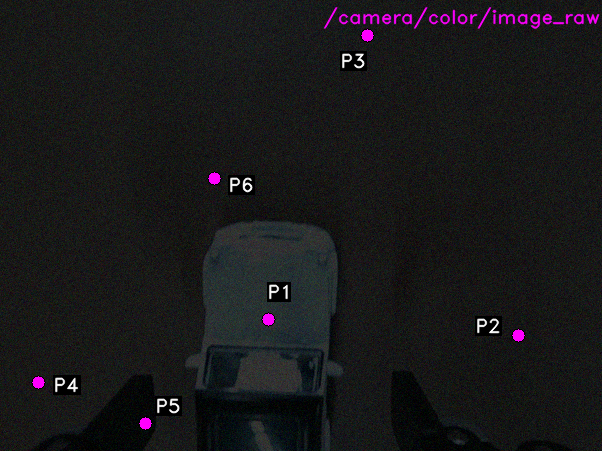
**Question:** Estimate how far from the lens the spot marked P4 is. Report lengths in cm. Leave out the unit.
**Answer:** 18.6

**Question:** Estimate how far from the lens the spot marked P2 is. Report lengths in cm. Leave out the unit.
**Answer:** 17.2

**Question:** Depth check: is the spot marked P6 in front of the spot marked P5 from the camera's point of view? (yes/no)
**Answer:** no

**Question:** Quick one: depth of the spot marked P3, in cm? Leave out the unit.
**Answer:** 15.2

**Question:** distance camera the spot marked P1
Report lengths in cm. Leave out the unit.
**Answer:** 14.3

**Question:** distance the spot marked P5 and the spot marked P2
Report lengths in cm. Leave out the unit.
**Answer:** 15.4

